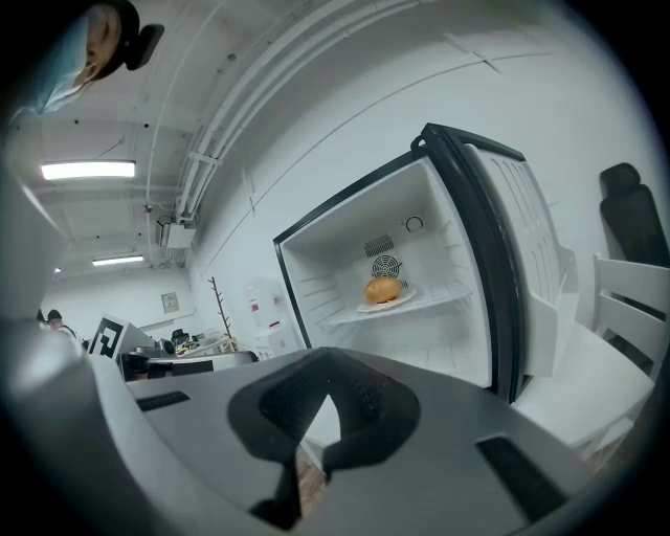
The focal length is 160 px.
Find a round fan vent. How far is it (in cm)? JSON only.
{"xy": [384, 267], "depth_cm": 46.6}
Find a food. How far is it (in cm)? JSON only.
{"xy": [382, 289], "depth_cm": 36.5}
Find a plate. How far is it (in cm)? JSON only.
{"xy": [363, 308], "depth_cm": 40.2}
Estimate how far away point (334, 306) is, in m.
0.496
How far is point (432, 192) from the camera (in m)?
0.246
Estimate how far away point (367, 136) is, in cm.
87.1
